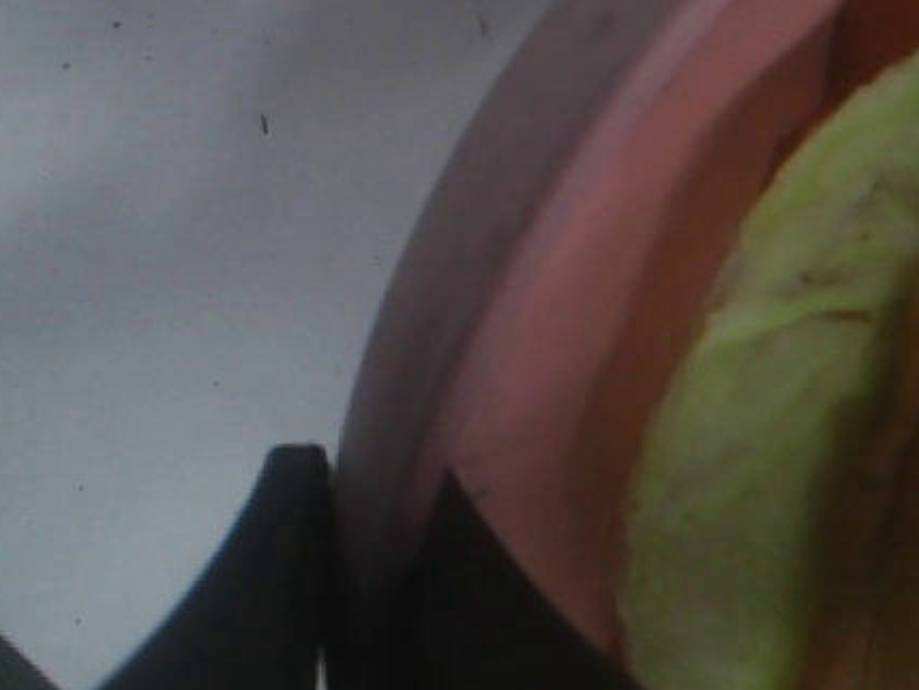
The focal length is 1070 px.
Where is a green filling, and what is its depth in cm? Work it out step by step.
Location: (780, 386)
Edge pixels: (714, 293), (898, 359)
Apparent span = √((898 - 714)² + (359 - 293)²) = 195 px
True span ≈ 2.2 cm
Depth = focal length · true span / apparent span = 1070 · 2.2 / 195 = 12.1 cm
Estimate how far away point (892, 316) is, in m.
0.118
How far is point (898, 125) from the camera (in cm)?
11.1
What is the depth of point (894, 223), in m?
0.115
